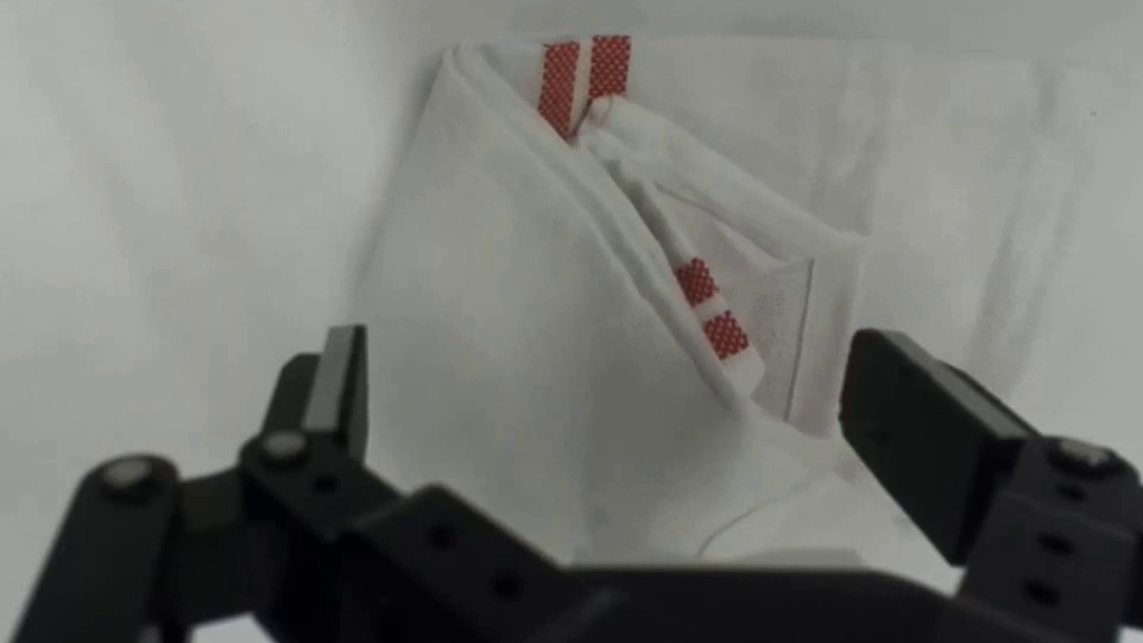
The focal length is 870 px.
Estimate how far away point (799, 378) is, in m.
0.257
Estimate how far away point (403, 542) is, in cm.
9.0
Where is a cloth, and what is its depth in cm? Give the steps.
Location: (641, 203)
Edge pixels: (359, 290), (1036, 308)
Apparent size = √((1036 − 359)² + (308 − 290)²) = 677 px
Actual size ≈ 19.7 cm
Depth = focal length × actual size ÷ apparent size = 870 × 19.7 ÷ 677 = 25.3 cm
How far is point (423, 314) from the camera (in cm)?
26.1
